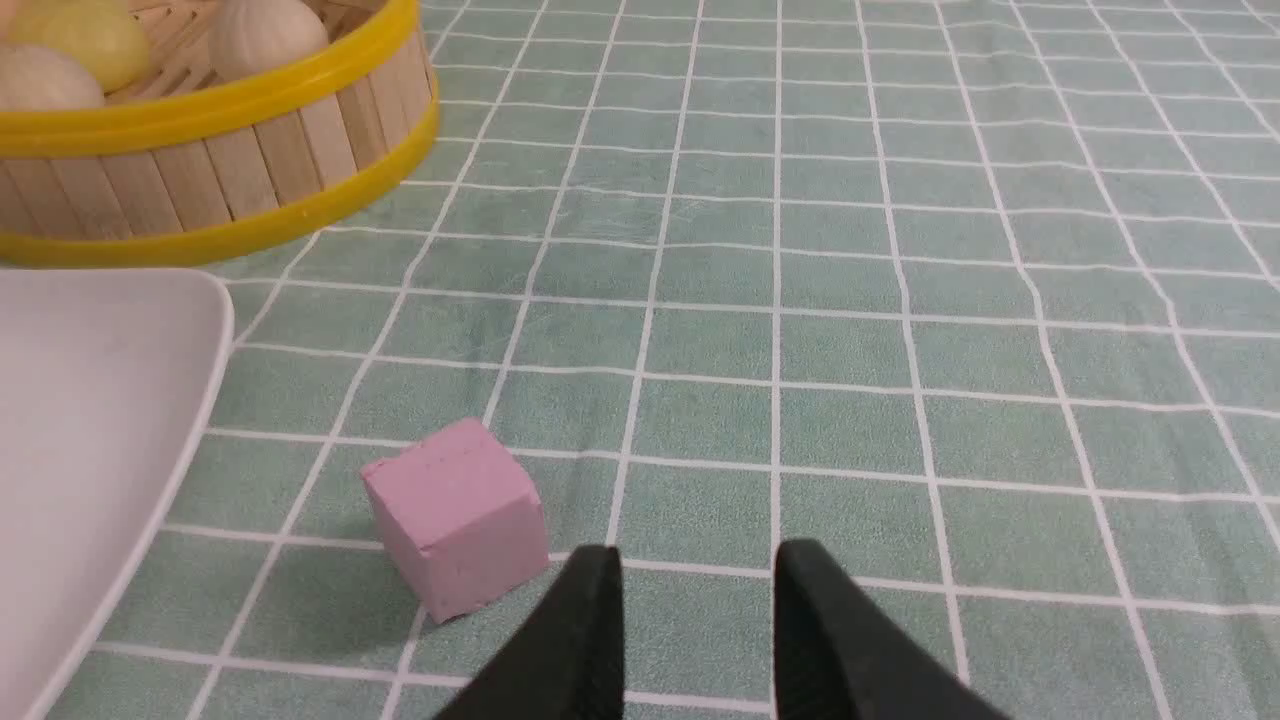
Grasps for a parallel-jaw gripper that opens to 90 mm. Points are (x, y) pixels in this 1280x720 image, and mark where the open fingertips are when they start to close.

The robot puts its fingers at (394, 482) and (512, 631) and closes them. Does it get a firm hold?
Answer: Yes

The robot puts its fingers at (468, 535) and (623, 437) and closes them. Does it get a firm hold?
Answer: No

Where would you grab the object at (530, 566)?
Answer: [[367, 597], [549, 495]]

